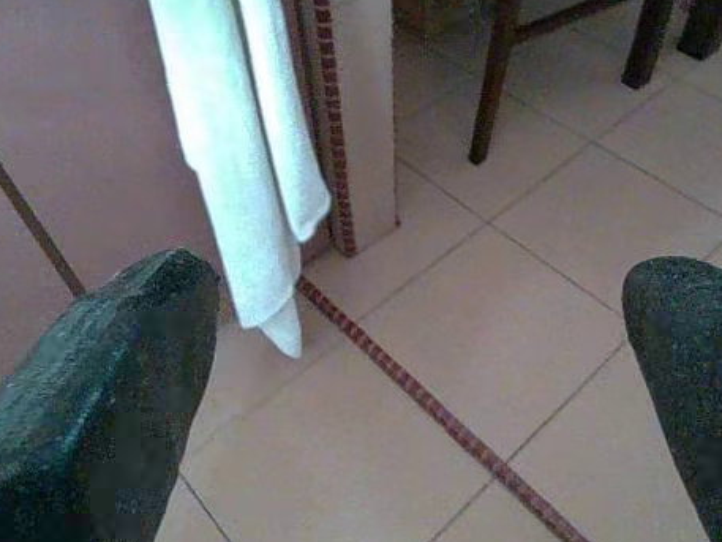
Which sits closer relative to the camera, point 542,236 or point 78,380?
point 78,380

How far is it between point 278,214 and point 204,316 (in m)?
0.61

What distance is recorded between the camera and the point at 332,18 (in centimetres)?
70.4

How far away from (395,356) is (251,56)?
488mm

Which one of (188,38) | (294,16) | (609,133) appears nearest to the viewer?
(188,38)

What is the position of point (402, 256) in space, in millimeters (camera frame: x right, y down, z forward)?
(66, -23, 1011)

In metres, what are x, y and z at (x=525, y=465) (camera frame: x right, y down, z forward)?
(0.207, 0.244, 0.802)

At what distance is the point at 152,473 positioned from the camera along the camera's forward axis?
0.245 ft

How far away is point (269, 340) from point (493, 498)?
1.244ft

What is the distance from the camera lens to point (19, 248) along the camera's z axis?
652 millimetres

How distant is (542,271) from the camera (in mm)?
968

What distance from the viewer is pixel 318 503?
0.80m

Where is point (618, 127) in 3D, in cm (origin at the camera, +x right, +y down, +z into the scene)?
(47.3, -26.4, 114.7)

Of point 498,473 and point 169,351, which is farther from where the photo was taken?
point 498,473

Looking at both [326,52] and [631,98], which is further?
[631,98]

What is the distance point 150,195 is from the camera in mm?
715

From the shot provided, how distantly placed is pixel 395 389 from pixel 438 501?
0.16m

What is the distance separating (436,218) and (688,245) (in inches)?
15.55

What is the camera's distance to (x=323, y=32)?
70.9cm

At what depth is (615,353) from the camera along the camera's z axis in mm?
875

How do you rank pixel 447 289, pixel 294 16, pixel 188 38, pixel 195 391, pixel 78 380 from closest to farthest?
pixel 78 380 → pixel 195 391 → pixel 188 38 → pixel 294 16 → pixel 447 289

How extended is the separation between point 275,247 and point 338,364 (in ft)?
0.83

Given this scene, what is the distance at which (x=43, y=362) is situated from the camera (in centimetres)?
6.7
